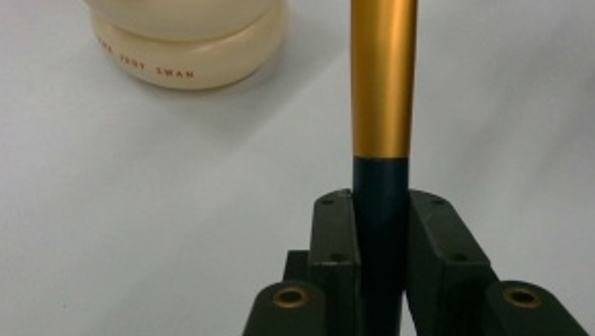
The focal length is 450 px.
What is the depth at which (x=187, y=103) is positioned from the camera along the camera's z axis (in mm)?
246

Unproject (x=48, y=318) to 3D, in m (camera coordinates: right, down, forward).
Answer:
(-0.098, 0.060, 0.183)

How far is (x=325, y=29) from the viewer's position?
0.921 feet

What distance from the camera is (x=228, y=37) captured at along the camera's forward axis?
22.3 cm

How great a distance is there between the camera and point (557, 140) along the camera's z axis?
23.8 centimetres

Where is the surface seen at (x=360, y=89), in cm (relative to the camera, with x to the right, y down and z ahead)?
(1.1, -1.4, 8.1)

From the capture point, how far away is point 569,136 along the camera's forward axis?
0.239 m

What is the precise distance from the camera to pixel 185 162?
0.225 metres

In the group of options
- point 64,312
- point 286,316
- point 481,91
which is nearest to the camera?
point 286,316

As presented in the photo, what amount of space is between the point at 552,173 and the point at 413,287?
7.21 inches

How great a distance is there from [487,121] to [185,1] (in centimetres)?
16.6

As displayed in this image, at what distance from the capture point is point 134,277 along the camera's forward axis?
19.2 centimetres

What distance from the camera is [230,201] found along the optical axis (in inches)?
8.40

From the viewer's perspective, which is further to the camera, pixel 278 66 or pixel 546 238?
pixel 278 66

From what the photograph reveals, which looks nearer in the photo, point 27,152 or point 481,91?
point 27,152

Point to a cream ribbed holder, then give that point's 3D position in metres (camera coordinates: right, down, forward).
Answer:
(179, 21), at (-0.051, -0.063, 0.204)

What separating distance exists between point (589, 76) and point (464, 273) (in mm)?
262

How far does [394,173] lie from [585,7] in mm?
307
